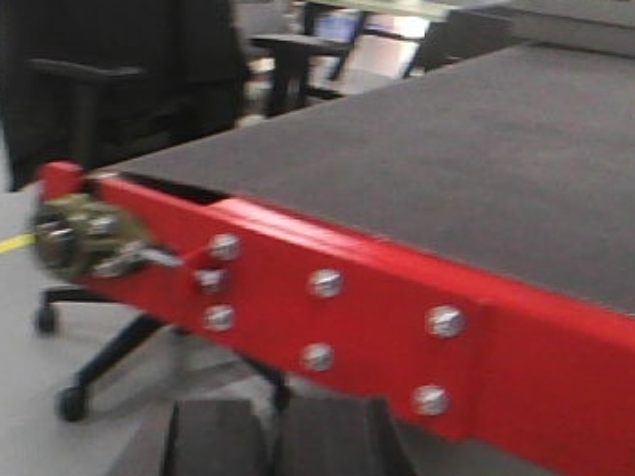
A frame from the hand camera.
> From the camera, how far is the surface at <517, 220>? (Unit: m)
0.650
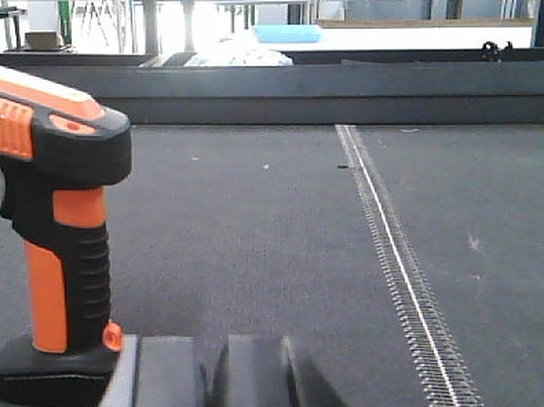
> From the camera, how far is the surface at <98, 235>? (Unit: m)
0.357
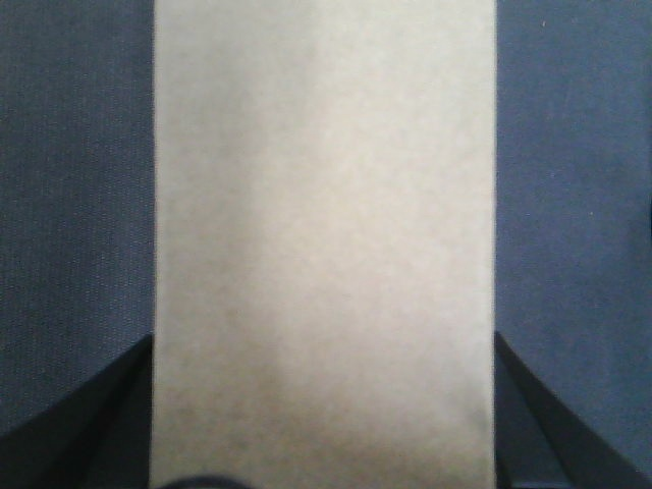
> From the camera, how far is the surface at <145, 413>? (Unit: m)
0.094
